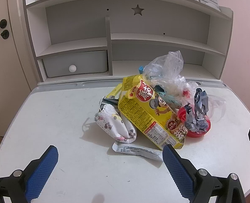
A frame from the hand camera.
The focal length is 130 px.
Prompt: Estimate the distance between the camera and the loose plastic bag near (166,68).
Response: 23.1 cm

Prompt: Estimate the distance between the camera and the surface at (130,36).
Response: 40.7 cm

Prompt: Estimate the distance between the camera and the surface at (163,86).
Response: 25.2 cm

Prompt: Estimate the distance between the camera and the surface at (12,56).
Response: 44.5 cm

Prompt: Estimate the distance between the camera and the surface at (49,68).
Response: 39.1 cm

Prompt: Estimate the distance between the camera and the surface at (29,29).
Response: 27.3 cm

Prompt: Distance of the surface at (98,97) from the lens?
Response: 33.0 cm

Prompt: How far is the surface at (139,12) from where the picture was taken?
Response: 41.6 cm

